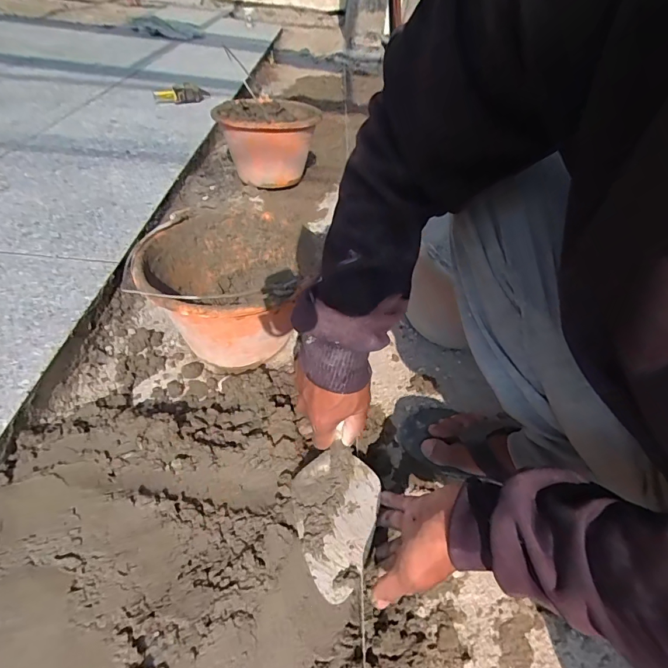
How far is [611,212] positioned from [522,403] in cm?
30.6

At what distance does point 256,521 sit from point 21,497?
0.237 meters

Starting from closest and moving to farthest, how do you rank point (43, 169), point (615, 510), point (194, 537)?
point (615, 510) < point (194, 537) < point (43, 169)

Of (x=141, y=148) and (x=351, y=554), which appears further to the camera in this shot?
(x=141, y=148)

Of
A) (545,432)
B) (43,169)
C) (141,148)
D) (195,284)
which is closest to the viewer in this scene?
(545,432)

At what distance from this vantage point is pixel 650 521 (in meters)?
0.252

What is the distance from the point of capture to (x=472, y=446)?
53.2 cm

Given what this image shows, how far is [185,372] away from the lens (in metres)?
0.601

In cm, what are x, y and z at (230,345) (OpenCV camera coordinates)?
(-14.3, 1.6, 57.5)

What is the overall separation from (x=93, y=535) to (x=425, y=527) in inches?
12.37

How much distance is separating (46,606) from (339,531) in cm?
26.0

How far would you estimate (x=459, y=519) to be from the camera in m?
0.314

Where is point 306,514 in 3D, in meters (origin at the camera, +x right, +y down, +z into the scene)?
(-0.028, 0.183, 0.424)

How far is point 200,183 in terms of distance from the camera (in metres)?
1.059

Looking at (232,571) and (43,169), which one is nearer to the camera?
(232,571)

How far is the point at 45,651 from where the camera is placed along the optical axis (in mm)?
335

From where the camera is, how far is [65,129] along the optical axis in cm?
114.8

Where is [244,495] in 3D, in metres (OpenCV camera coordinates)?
(-0.095, 0.172, 0.444)

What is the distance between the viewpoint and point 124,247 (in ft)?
2.460

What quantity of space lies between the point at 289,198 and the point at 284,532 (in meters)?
0.843

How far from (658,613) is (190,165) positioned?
45.12 inches

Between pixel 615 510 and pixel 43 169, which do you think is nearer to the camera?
pixel 615 510

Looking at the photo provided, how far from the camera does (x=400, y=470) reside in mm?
531
